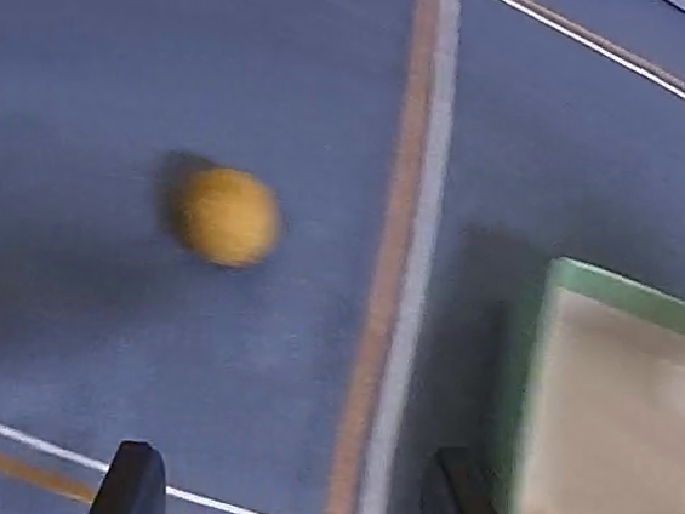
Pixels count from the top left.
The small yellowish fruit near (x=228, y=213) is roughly 2.8 centimetres across.
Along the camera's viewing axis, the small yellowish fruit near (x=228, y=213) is 19.2 centimetres out.
